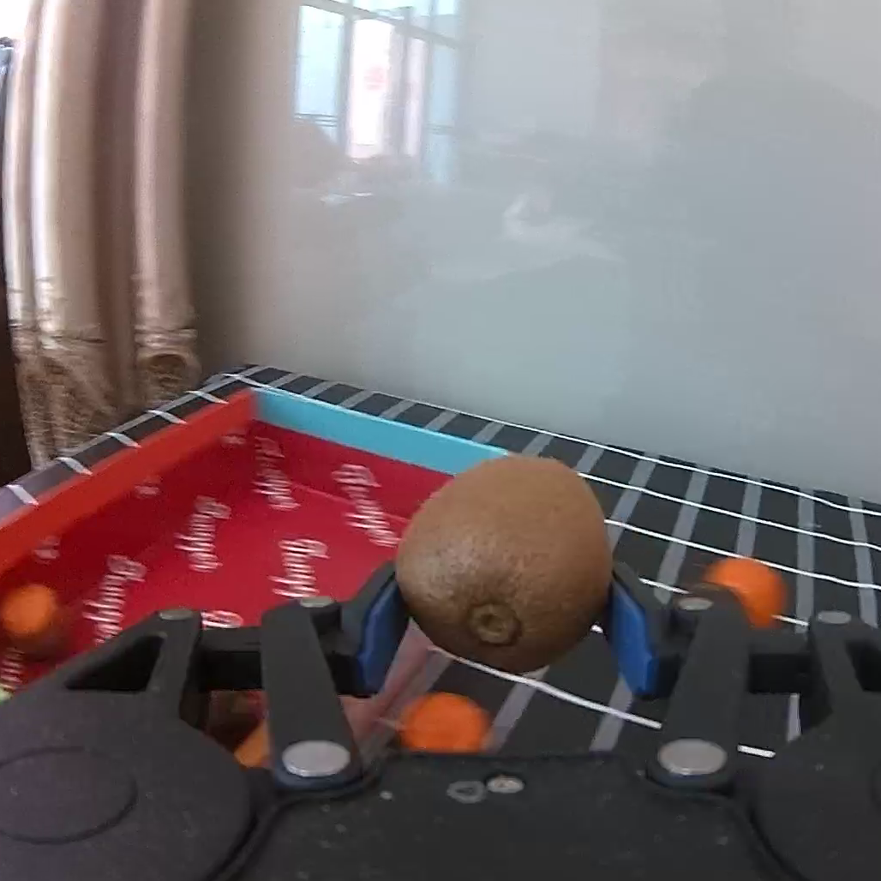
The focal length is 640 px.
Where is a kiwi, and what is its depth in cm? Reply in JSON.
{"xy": [505, 562], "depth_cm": 10.9}
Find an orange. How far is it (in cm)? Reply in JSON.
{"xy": [762, 593], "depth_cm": 26.4}
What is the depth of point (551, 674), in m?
0.26
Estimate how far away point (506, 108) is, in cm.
44.3
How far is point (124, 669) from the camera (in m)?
0.07
